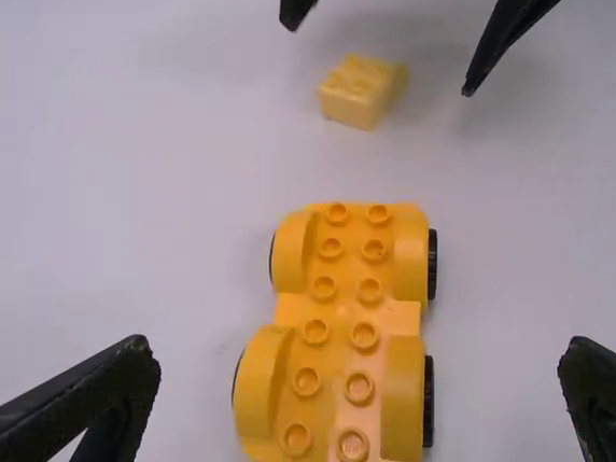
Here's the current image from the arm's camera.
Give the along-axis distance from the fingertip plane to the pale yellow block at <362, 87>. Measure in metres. approx. 0.152m
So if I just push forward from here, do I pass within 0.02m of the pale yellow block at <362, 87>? no
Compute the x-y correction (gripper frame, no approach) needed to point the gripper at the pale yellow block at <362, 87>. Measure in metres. right by 0.004m, up by 0.033m
